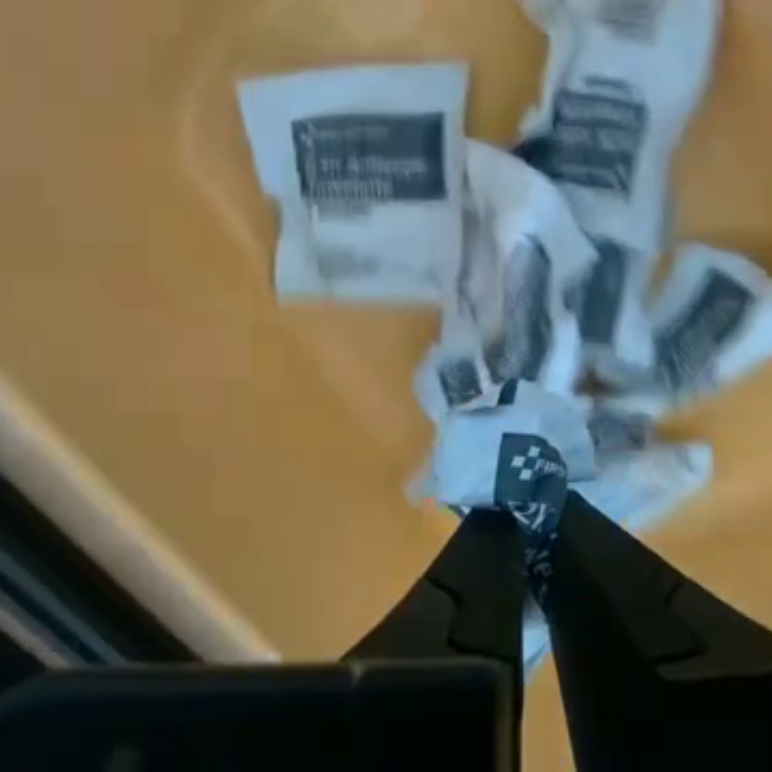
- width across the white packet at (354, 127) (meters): 0.05
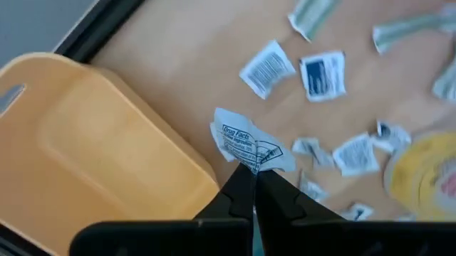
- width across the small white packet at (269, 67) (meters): 0.05
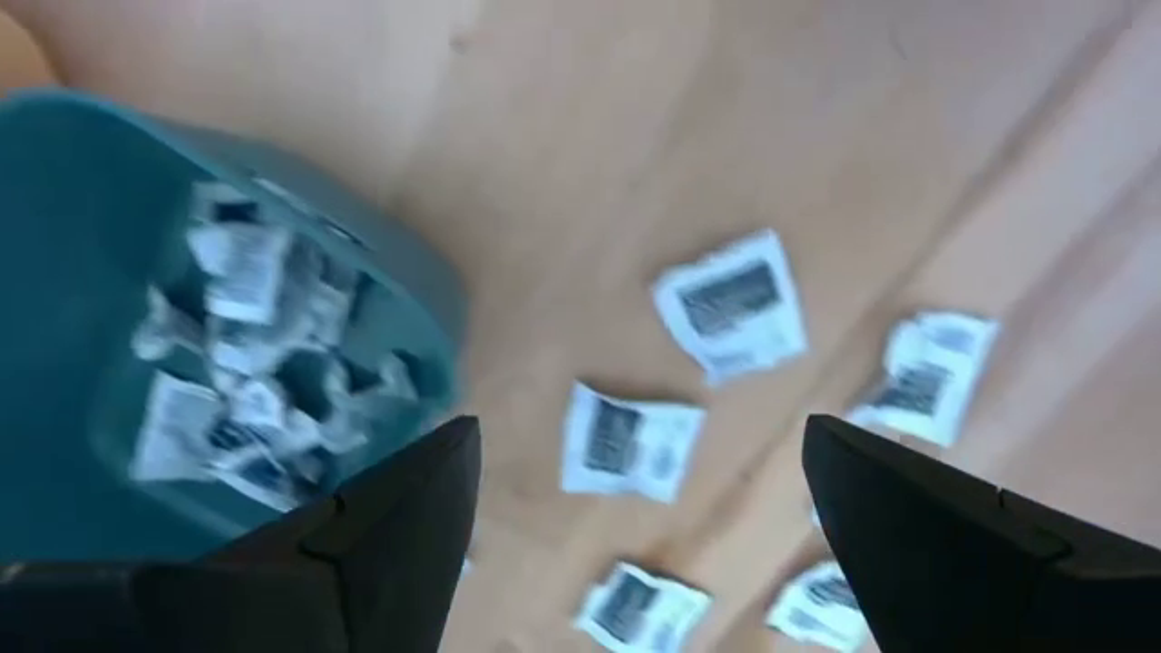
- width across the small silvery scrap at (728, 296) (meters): 0.05
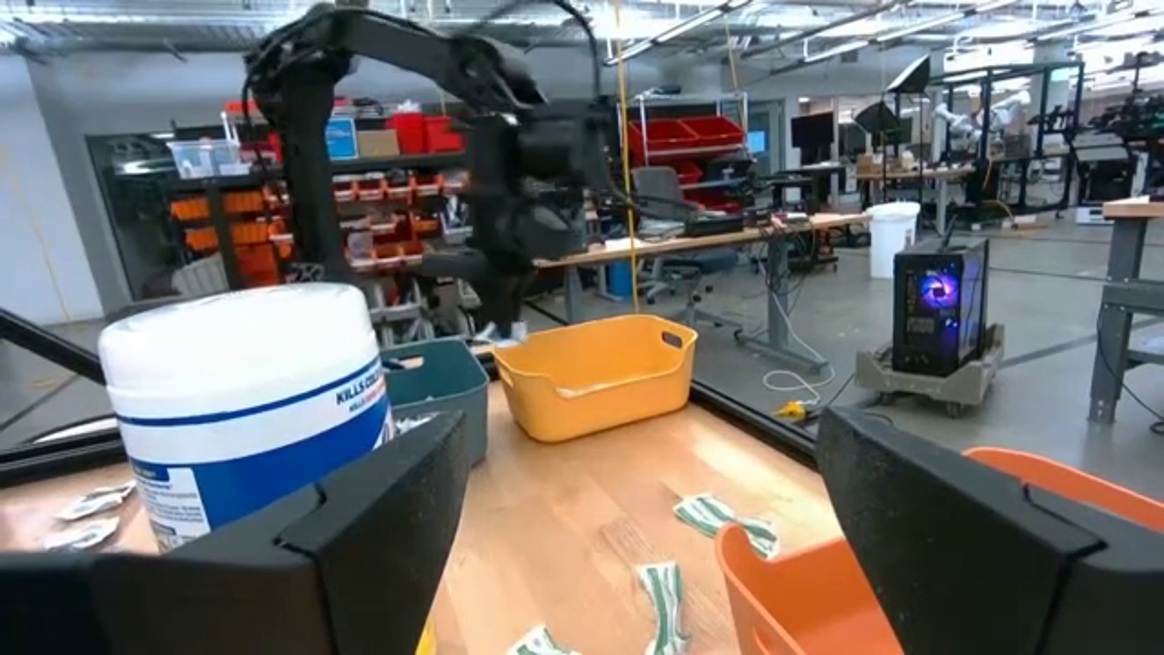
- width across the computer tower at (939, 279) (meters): 0.38
